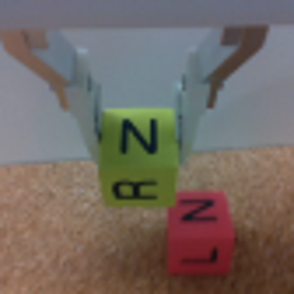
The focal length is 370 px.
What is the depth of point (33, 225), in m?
0.232
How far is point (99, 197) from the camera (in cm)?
24.7
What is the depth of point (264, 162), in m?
0.267
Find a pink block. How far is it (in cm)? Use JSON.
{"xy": [201, 232], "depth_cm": 18.6}
